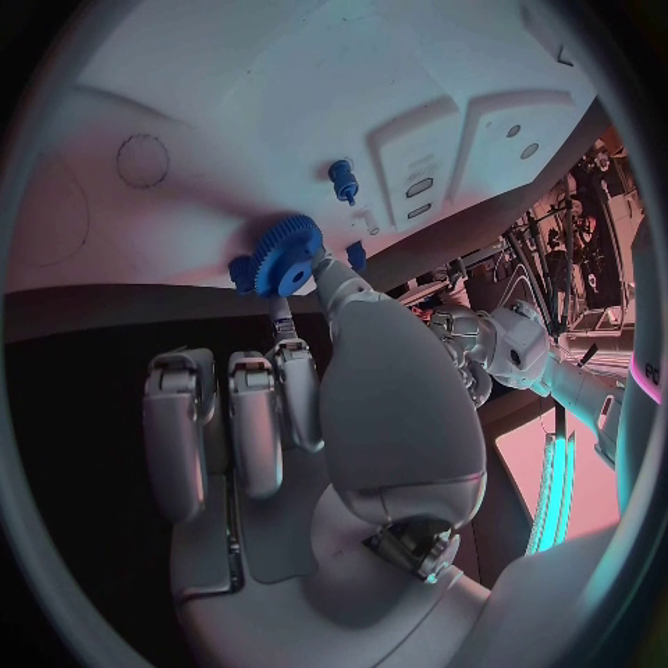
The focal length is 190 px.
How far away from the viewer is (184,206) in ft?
0.23

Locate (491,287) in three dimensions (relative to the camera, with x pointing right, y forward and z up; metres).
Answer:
(1.207, 1.064, 0.276)

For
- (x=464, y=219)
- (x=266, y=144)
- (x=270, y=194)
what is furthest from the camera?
(x=464, y=219)

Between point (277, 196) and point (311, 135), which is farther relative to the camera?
point (277, 196)

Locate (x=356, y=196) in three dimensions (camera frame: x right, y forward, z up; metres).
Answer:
(0.020, 0.123, 0.080)

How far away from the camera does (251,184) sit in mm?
80

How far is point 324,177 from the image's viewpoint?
0.10 m

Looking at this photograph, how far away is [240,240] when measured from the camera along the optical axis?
0.12 m

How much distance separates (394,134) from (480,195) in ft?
0.55

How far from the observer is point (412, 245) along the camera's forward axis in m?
0.27

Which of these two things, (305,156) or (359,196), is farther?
(359,196)

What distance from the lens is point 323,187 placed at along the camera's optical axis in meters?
0.10

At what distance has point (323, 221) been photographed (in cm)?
13.9

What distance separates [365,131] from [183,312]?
0.23 m

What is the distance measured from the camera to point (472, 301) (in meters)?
1.18

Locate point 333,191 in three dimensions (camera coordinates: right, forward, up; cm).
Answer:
(0.3, 11.0, 7.5)

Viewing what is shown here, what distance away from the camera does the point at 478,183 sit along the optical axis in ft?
0.41

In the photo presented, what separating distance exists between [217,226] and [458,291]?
1.67 meters

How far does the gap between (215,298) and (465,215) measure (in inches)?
13.67

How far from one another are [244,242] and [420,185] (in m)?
0.14

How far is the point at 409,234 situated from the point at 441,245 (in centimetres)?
15.8

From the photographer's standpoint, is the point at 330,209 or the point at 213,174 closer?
the point at 213,174

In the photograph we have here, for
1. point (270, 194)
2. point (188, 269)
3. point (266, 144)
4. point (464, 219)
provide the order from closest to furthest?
1. point (266, 144)
2. point (270, 194)
3. point (188, 269)
4. point (464, 219)
